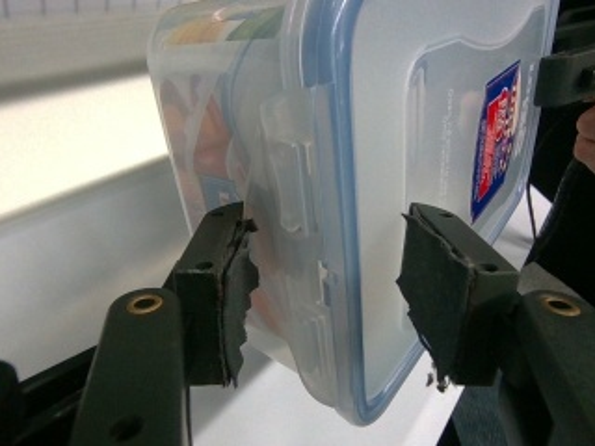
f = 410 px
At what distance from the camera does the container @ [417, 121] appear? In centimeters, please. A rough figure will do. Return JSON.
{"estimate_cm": 12}

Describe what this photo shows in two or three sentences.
A clear plastic box with a blue-edged lid is tilted on its side between the two dark jaws of a gripper, with a red and blue label on its lid. Behind it are white surfaces, and part of a person's hand shows at the right edge near another dark piece of equipment.

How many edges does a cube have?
Twelve edges

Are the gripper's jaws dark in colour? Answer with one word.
Yes

